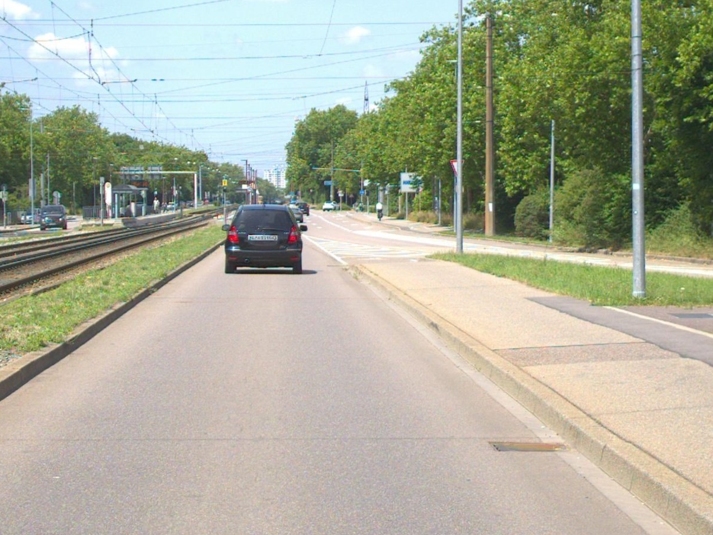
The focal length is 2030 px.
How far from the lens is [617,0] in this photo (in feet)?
256

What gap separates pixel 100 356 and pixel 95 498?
9759 millimetres

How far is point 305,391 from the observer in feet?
55.1

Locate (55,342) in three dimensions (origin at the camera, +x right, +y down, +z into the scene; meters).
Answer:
(-2.92, 0.73, 19.72)

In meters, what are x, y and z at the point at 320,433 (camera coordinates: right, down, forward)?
(-0.24, 1.10, 13.52)

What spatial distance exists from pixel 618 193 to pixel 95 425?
66.3 meters

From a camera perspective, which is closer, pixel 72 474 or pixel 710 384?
pixel 72 474

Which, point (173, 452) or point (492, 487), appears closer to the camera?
point (492, 487)

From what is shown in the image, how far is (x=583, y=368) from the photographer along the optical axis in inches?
666

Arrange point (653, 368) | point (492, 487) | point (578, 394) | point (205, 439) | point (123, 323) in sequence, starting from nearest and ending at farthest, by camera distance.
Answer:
point (492, 487) < point (205, 439) < point (578, 394) < point (653, 368) < point (123, 323)

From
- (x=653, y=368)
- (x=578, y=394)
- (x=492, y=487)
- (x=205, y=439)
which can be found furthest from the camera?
(x=653, y=368)

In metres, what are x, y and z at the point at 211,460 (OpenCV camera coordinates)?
(-0.86, 1.14, 12.06)

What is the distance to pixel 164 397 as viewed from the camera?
52.4 feet

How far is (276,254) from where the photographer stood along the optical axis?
44763 mm

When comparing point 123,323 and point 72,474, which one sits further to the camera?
point 123,323

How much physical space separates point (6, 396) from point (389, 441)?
3.58 metres

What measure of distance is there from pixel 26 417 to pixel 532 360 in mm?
5407

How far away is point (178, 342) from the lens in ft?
73.5

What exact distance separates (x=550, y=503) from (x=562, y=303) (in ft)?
54.7

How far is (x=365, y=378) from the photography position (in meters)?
17.9

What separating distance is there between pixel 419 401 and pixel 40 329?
706 cm

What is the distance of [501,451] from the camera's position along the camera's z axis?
12.7m

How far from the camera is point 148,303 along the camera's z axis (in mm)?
29635
